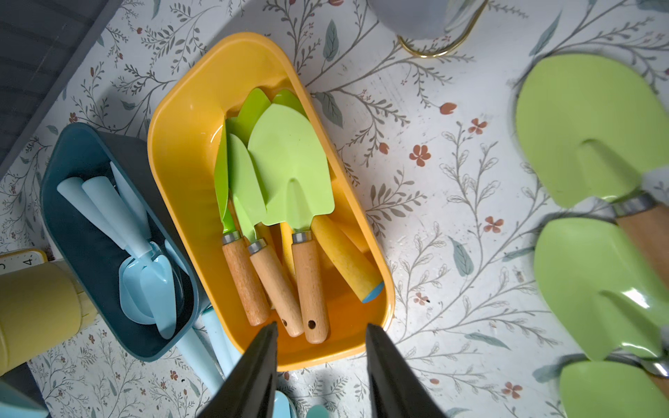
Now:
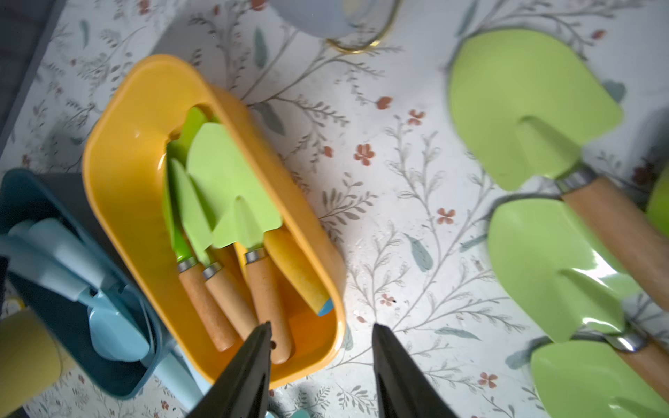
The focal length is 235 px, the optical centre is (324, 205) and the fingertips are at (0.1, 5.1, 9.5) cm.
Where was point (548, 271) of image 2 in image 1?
[590, 290]
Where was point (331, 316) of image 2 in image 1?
[376, 303]
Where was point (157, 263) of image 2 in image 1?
[202, 232]
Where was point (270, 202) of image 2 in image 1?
[324, 188]
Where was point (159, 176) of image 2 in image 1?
[211, 150]
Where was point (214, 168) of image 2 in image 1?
[275, 148]
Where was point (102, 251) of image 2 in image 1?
[149, 215]
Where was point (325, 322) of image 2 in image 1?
[365, 309]
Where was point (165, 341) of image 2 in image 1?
[200, 308]
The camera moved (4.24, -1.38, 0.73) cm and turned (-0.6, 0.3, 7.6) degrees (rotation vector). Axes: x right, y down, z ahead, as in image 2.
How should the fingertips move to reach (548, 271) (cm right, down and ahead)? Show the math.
Match in image 1: (590, 290)
Lens distortion: small
Corrected for the turn = (590, 290) rotated by (0.6, -0.3, -7.6) degrees = (595, 251)
Shift in x = 595 − 548 = 47 px
Pixels from centre = 595 − 324 = 271 px
Depth = (focal length × move right − pixels from centre × move ahead) ÷ shift = (235 × 4.24 − 271 × 0.73) ÷ 47 = (996.4 − 197.83) ÷ 47 = 798.57 ÷ 47 = 17.0 cm
Right of the camera ≈ 16.3 cm
Down from the camera ≈ 4.5 cm
From the fingertips = (right, down, depth) − fingertips = (16.3, 4.5, 17.0) − (0.1, 5.1, 9.5) = (16.2, -0.6, 7.5) cm
Would the fingertips close on that exact spot? no
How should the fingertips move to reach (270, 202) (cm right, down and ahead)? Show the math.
Match in image 1: (324, 188)
Lens distortion: small
Corrected for the turn = (324, 188) rotated by (0.6, -0.3, -7.6) degrees = (320, 186)
Shift in x = 320 − 270 = 50 px
Pixels from centre = 320 − 324 = -4 px
Depth = (focal length × move right − pixels from centre × move ahead) ÷ shift = (235 × 4.24 − (-4) × 0.73) ÷ 50 = (996.4 − (-2.92)) ÷ 50 = 999.32 ÷ 50 = 20.0 cm
Right of the camera = (x − centre x) × depth ÷ focal length = (270 − 324) × 20.0 ÷ 235 = -4.6 cm
Down from the camera = (y − centre y) × depth ÷ focal length = (202 − 205) × 20.0 ÷ 235 = -0.3 cm
From the fingertips = (right, down, depth) − fingertips = (-4.6, -0.3, 20.0) − (0.1, 5.1, 9.5) = (-4.7, -5.4, 10.5) cm
Would the fingertips close on that exact spot? no
